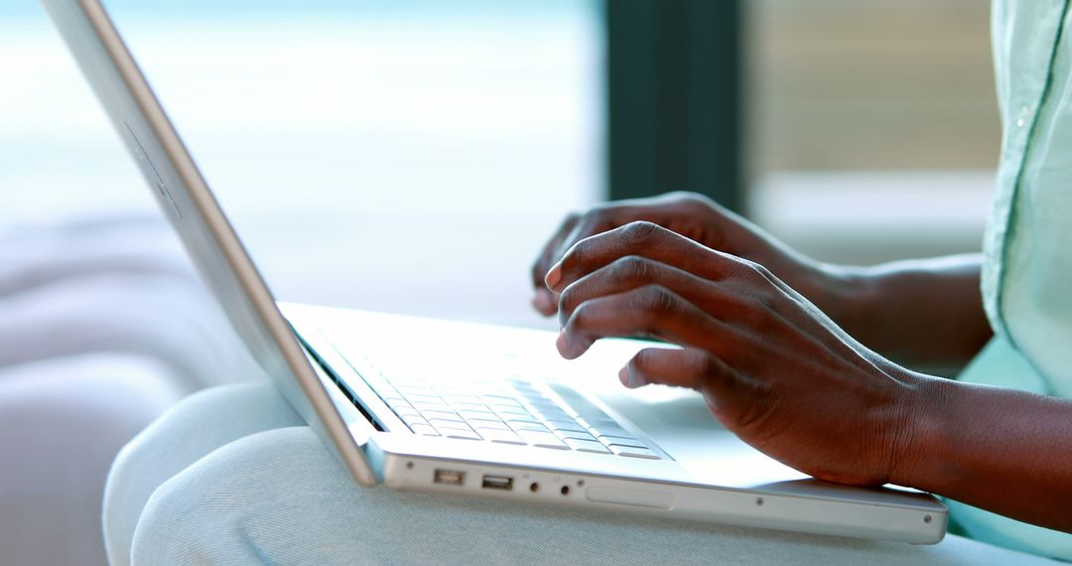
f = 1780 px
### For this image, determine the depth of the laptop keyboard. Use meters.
Close to 0.661 meters.

